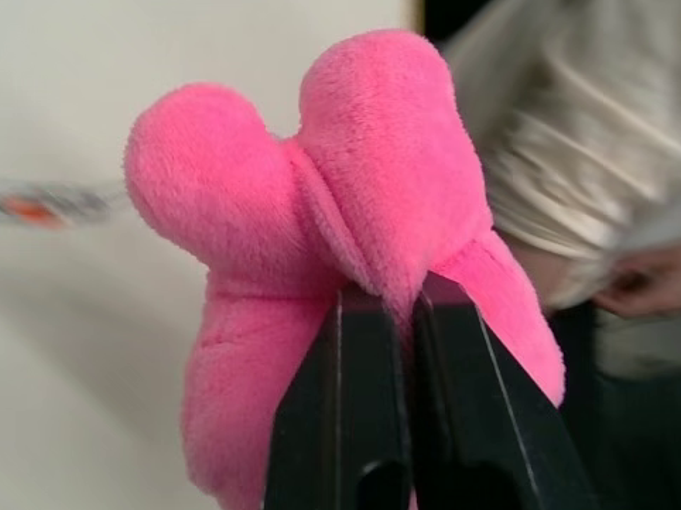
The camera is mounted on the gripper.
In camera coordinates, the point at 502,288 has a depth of 10 centimeters.
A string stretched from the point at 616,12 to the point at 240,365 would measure 44 centimeters.
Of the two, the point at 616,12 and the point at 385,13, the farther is the point at 616,12.
